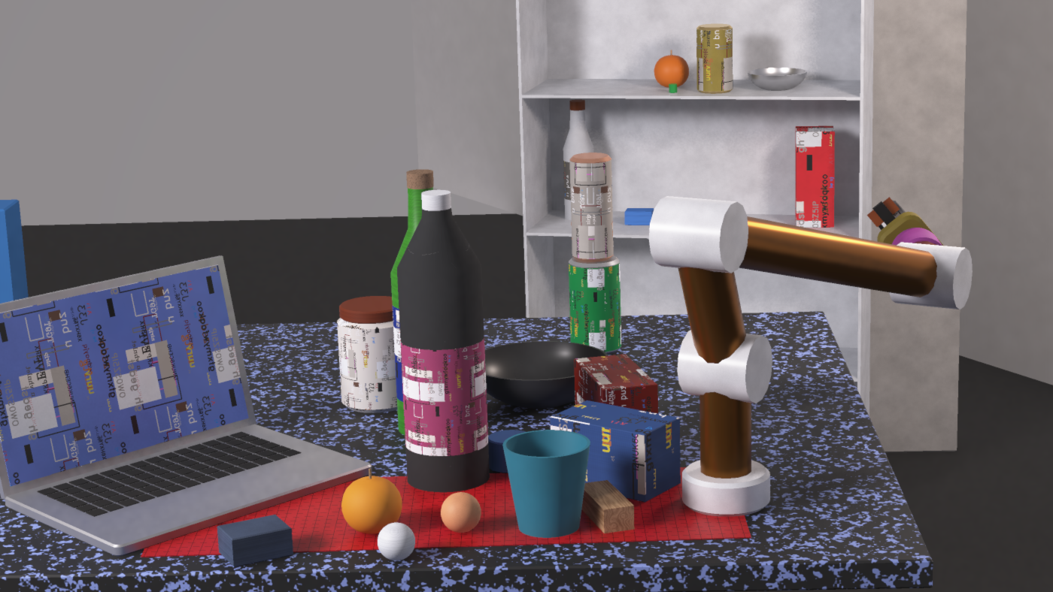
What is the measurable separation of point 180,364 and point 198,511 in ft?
0.865

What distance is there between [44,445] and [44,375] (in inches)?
2.92

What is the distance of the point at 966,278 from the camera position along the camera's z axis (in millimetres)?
2206

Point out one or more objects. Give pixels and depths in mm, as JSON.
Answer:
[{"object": "can", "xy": [596, 303], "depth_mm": 2566}, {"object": "box", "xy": [626, 447], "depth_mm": 2050}]

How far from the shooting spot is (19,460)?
2111 millimetres

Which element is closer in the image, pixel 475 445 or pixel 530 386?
pixel 475 445

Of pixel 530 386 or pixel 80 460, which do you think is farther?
pixel 530 386

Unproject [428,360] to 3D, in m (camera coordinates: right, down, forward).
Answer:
(-0.101, 0.067, 2.066)

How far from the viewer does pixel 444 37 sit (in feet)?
22.327

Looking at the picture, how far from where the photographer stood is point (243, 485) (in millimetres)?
2108

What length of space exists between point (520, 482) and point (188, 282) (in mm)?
526

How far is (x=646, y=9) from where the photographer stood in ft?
12.695

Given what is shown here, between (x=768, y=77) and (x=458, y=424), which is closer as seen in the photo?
(x=458, y=424)

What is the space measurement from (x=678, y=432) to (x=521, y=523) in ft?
0.700

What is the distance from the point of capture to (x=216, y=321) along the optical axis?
228.6cm

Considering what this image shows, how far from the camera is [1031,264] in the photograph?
14.956 feet

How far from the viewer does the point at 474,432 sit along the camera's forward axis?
2097 mm

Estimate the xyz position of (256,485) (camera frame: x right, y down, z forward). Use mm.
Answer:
(-284, 199, 2106)
